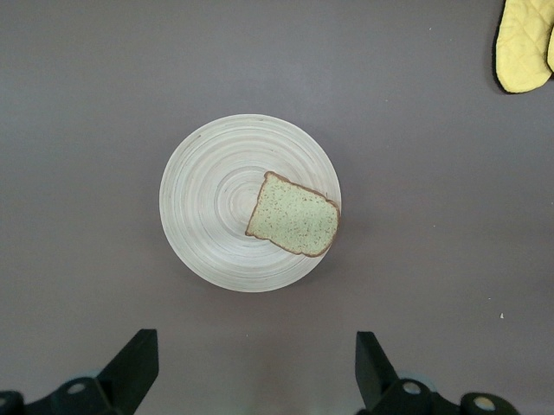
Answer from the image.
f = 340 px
How long is a straight line from the fingertips to the bread at pixel (x=293, y=216)?
A. 38.9 centimetres
B. 19.7 centimetres
A
Distance from the jaw tips to the plate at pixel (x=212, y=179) along the approach axis?
A. 40.8 centimetres
B. 12.0 centimetres
C. 22.1 centimetres
A
Which vertical adjustment, up or down in the camera picture, aims the jaws straight at the plate?
A. down
B. up
B
Camera view: the plate left or right of the gripper?
A. right
B. left
B
